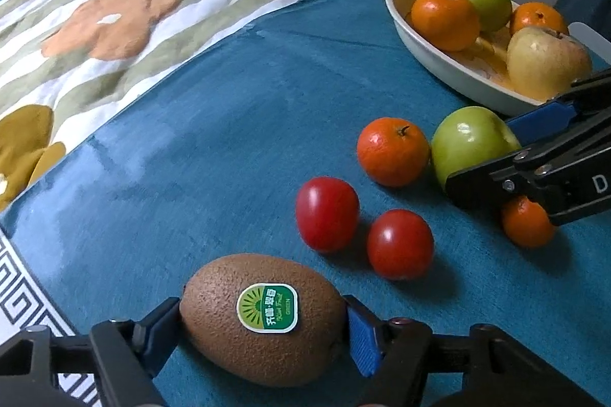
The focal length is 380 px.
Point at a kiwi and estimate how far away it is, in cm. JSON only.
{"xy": [235, 296], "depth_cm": 12.5}
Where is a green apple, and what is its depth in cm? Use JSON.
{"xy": [470, 137], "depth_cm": 15.9}
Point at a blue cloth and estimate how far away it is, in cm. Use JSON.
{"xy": [195, 174], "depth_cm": 20.5}
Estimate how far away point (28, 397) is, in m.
0.059
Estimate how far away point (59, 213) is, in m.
0.193
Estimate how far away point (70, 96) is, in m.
0.523
